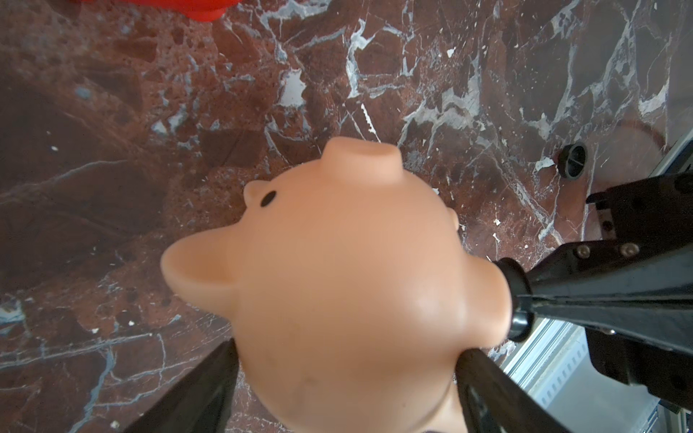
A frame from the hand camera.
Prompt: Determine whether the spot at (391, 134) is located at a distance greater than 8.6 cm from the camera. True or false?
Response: True.

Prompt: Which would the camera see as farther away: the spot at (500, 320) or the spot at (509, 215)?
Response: The spot at (509, 215).

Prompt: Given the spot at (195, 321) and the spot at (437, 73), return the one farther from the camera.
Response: The spot at (437, 73).

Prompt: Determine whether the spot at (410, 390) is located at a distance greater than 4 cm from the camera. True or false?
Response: True.

